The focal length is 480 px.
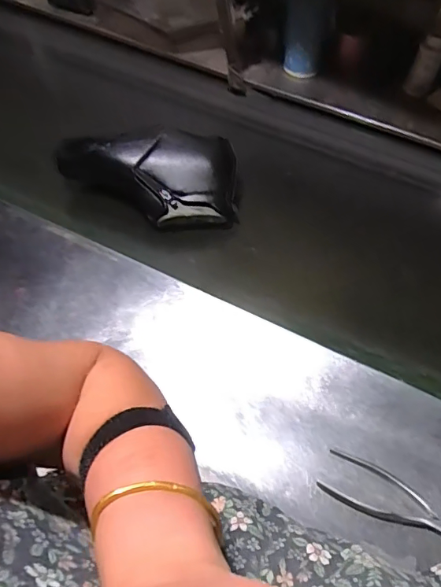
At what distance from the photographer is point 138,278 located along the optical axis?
2.163 ft

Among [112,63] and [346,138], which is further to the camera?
[112,63]

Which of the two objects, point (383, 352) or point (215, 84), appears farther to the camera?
point (215, 84)

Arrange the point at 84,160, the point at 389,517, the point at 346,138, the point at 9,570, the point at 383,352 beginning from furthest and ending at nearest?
the point at 346,138 > the point at 84,160 > the point at 383,352 > the point at 389,517 > the point at 9,570

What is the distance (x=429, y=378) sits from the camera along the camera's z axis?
605 mm

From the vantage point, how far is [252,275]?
71.5cm

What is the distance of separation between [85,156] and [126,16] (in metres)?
0.424

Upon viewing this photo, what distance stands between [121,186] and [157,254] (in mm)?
157

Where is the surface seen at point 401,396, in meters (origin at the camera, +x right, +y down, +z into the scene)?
(0.224, 0.129, 0.569)

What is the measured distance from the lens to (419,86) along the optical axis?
0.938m

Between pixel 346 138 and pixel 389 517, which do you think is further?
pixel 346 138

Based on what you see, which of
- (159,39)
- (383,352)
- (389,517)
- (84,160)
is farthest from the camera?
(159,39)

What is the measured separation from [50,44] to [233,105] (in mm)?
421

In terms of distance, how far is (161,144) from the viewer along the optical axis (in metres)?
0.755

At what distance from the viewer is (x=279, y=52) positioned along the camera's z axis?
3.494 ft

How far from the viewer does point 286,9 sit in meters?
0.938

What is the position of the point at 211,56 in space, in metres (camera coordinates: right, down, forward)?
(-0.015, -0.465, 1.004)

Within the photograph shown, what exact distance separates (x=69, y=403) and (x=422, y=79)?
91.1cm

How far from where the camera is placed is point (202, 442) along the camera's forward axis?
56.1cm

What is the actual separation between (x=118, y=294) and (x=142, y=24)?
0.633 m

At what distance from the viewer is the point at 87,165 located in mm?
803

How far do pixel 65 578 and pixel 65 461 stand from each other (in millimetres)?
74

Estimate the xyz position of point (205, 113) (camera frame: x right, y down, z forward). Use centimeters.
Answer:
(-2.5, -33.5, 94.6)
